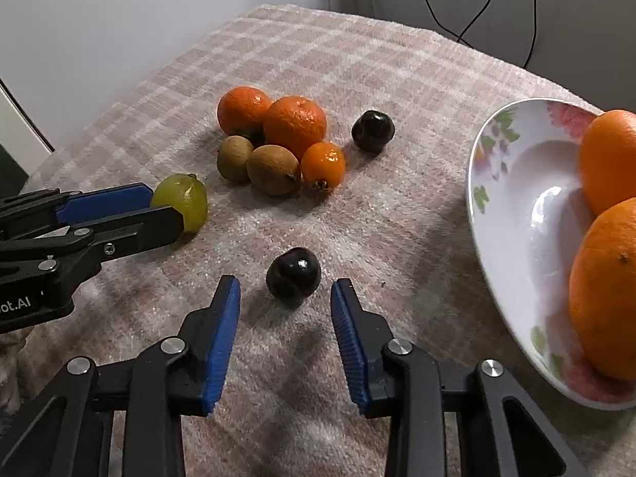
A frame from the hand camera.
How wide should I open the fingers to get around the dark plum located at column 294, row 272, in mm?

Approximately 25 millimeters.

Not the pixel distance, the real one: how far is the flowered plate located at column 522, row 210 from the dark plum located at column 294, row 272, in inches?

About 4.9 inches.

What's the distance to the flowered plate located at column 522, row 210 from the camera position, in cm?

13.3 centimeters from the camera.

